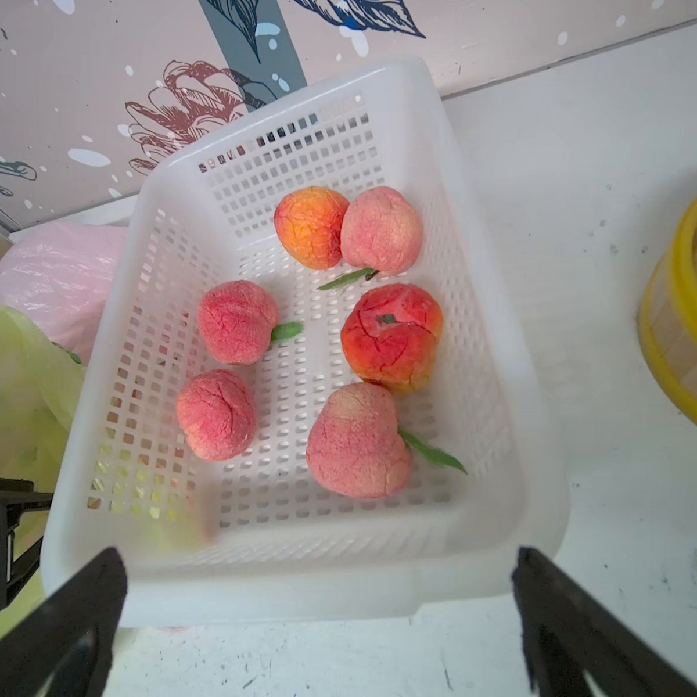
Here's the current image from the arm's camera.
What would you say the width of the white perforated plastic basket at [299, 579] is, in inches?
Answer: 10.1 inches
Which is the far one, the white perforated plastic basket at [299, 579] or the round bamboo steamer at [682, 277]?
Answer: the round bamboo steamer
